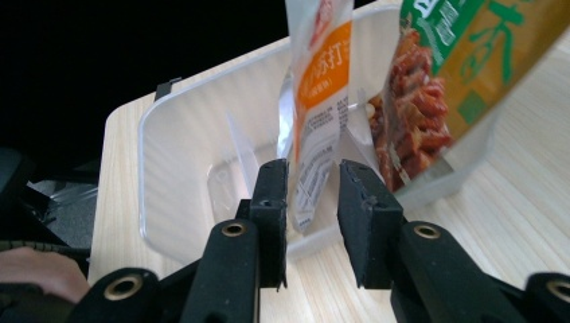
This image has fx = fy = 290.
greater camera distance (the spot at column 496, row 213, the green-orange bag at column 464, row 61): spot at column 496, row 213
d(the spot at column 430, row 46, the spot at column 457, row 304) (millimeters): 177
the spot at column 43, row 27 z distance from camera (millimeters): 707
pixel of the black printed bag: no black printed bag in view
